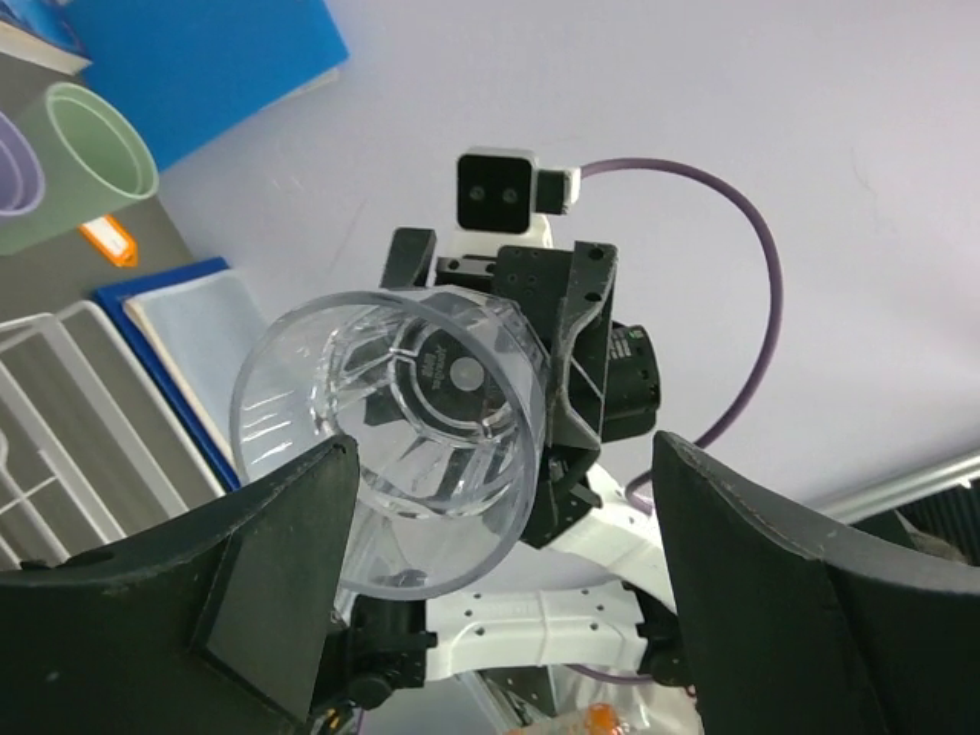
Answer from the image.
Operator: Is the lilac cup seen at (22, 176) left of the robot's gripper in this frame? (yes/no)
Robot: yes
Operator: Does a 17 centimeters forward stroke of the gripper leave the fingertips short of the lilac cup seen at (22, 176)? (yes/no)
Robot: yes
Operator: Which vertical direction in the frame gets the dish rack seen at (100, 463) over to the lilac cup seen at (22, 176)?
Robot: up
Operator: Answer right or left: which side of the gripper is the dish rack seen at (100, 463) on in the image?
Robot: left
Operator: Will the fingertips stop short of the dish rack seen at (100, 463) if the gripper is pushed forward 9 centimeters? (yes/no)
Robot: yes
